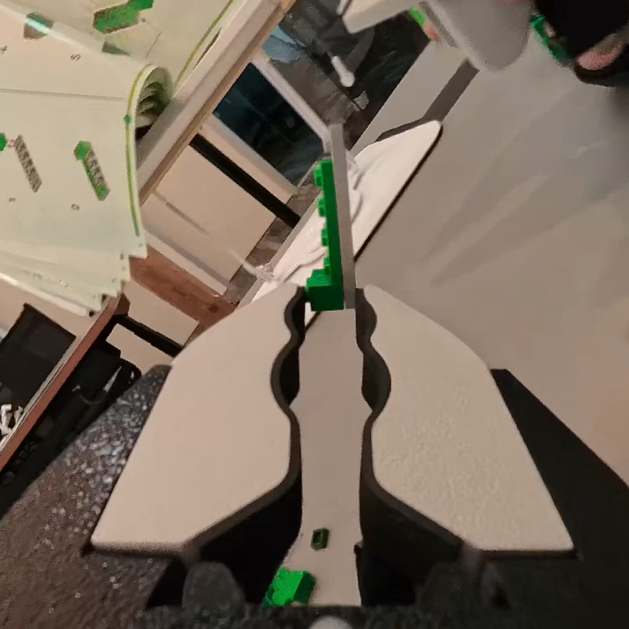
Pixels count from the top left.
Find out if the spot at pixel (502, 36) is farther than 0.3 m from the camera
no

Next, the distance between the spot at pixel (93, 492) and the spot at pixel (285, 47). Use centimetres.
~388 cm

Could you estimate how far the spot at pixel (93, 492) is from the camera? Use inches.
~3 in

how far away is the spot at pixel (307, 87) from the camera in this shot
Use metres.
~3.54 m

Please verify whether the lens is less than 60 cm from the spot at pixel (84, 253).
yes

